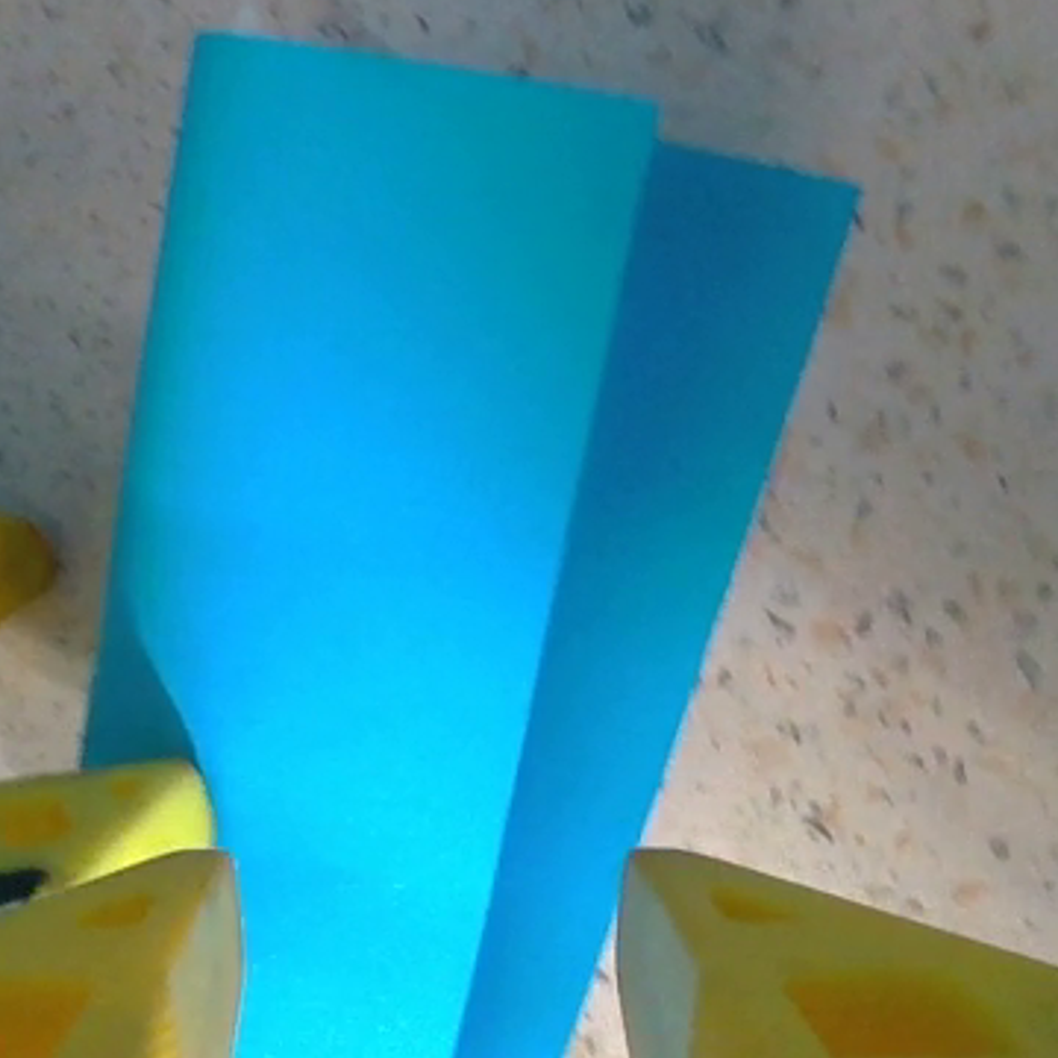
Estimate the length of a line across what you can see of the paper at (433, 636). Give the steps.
Real size ≈ 8.6 cm
Endpoints: (110, 581), (692, 681)
Apparent size = sqrt((692 - 110)^2 + (681 - 581)^2) = 591 px
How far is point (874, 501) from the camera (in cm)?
13.8
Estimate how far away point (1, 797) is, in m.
0.151
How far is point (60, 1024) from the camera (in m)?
0.071
